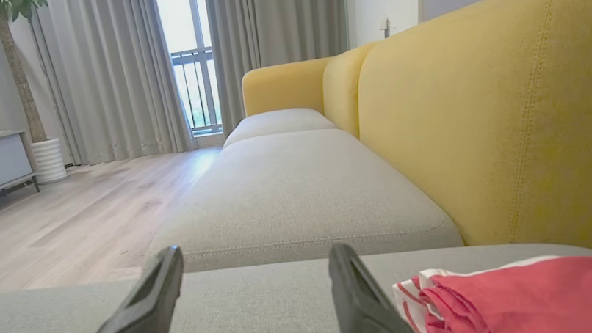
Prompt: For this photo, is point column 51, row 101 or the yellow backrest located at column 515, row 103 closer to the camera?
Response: the yellow backrest located at column 515, row 103

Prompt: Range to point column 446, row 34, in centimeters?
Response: approximately 76.9 centimeters

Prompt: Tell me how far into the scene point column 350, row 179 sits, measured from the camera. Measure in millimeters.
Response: approximately 804 millimeters

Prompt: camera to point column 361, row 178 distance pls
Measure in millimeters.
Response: approximately 801 millimeters

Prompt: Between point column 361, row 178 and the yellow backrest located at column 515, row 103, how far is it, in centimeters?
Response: approximately 32.5 centimeters

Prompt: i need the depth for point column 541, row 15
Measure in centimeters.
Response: approximately 52.0 centimeters

